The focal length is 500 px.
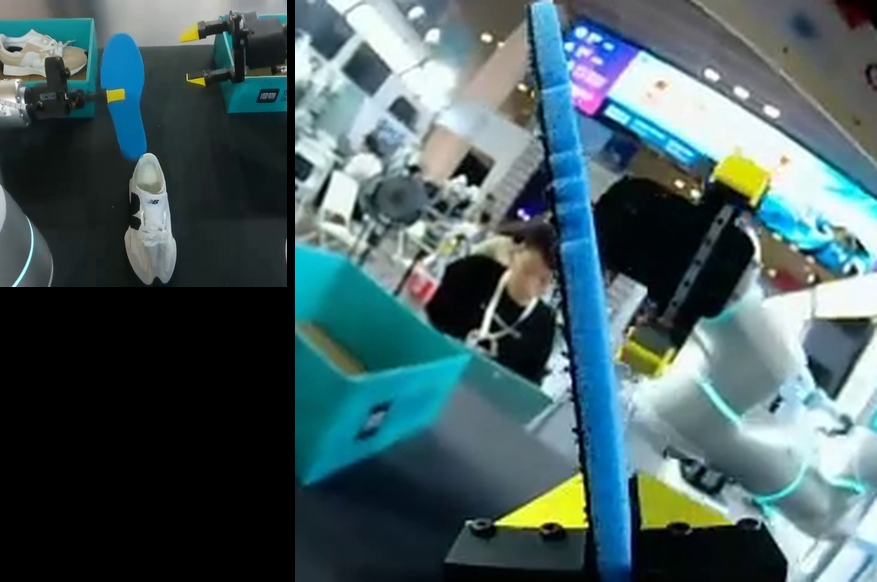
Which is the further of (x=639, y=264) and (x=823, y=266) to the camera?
(x=823, y=266)

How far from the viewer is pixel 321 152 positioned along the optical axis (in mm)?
4231

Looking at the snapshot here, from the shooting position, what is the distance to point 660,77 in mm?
6820

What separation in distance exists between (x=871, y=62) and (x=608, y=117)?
3744 millimetres

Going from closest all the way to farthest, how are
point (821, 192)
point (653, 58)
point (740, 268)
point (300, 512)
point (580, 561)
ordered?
point (580, 561) < point (740, 268) < point (300, 512) < point (821, 192) < point (653, 58)

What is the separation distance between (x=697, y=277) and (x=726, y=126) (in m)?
7.022

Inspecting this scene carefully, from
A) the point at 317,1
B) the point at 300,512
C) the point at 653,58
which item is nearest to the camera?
the point at 300,512

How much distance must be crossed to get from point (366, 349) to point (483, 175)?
20.054ft

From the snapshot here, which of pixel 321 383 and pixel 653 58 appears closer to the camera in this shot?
pixel 321 383

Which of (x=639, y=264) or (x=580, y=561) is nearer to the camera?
(x=580, y=561)

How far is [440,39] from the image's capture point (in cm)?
679.9

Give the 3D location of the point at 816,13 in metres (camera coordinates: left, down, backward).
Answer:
(-2.652, -3.276, -4.768)

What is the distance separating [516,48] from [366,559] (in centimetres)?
736.4

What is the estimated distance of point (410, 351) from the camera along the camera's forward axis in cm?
78.5

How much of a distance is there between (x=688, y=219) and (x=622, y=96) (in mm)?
7162

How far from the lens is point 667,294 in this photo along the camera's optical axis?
32.5 centimetres

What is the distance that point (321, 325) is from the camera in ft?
2.672

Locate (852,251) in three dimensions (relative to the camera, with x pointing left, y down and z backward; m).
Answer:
(-3.612, -0.525, -6.129)

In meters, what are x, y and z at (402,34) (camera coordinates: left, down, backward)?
(2.732, -3.689, -6.261)

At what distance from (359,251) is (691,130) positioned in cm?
520.2

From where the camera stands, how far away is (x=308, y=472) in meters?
0.436

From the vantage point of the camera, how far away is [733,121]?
664.2 centimetres

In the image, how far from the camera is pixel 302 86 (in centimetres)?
481.2
